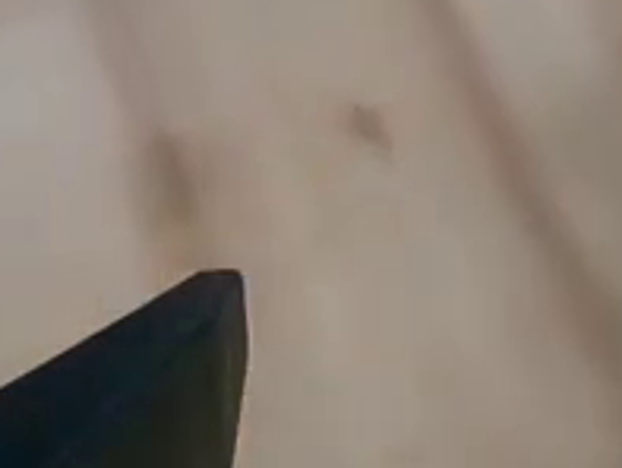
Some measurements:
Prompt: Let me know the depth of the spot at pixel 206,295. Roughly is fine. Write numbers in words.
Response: Ten centimetres

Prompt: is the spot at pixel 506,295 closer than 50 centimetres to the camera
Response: Yes

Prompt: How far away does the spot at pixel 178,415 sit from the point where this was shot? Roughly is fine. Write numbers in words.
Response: Nine centimetres

